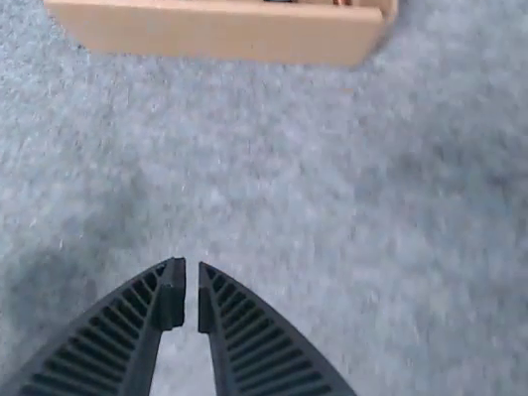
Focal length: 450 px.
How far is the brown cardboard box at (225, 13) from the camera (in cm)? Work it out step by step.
Real span ≈ 19.0 cm
Edges: (52, 13), (396, 13)
Span in pixels = 396 − 52 = 344 px
Distance from the camera = focal length × real span / span in pixels = 450 × 19.0 / 344 = 24.9 cm
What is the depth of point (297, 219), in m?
0.290
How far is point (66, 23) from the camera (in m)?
0.273
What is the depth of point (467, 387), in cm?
27.2
